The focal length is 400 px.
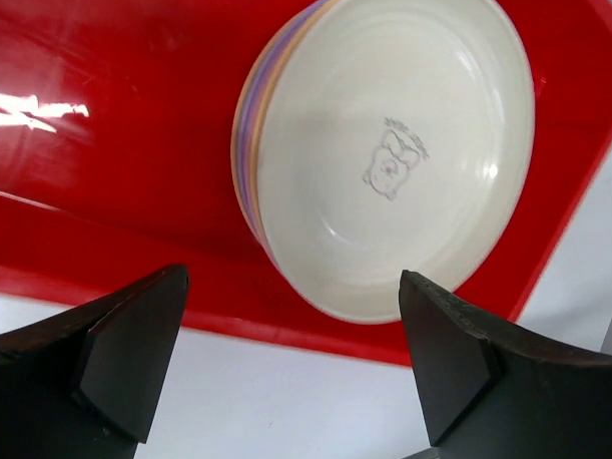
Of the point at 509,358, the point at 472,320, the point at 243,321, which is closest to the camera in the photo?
the point at 509,358

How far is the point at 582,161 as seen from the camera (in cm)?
31.9

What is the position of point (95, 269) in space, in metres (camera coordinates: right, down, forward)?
(-0.106, 0.020, 0.197)

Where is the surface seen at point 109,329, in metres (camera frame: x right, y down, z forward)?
(-0.047, 0.024, 0.093)

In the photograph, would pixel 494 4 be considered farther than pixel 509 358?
Yes

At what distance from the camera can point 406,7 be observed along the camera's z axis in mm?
209

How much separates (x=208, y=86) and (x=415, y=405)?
1.296ft

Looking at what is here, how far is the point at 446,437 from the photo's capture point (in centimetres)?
9.8

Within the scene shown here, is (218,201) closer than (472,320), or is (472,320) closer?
(472,320)

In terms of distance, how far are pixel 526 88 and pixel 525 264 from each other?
152 mm

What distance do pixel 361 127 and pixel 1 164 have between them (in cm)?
20.2

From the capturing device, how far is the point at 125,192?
245 millimetres

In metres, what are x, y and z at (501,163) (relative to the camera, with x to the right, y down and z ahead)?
(0.138, -0.046, 0.276)

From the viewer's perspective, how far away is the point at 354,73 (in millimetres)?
214

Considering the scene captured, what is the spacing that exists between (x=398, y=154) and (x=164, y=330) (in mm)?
180

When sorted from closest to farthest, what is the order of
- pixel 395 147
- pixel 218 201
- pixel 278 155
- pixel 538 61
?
pixel 278 155, pixel 395 147, pixel 218 201, pixel 538 61

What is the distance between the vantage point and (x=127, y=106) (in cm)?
23.3

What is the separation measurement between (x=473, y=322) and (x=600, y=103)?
32.4cm

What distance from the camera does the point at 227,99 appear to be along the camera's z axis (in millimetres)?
256

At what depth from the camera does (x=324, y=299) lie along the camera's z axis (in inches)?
9.11

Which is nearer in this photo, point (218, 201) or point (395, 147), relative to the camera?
point (395, 147)

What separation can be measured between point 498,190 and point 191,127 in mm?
216

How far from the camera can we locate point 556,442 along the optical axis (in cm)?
5.9
